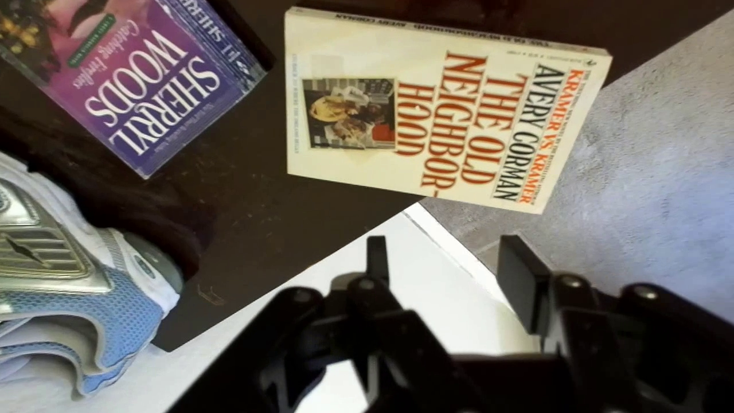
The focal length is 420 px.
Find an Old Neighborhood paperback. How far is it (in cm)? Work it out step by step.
Pixel: (435, 120)
Endpoints: (285, 91), (579, 133)
Apparent span = √((579 − 285)² + (133 − 91)²) = 297 px
Physical span ≈ 17.6 cm
Distance from the camera = focal length × physical span ÷ apparent span = 420 × 17.6 ÷ 297 = 24.9 cm
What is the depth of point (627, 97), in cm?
100.7
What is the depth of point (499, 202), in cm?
28.3
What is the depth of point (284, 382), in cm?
10.0
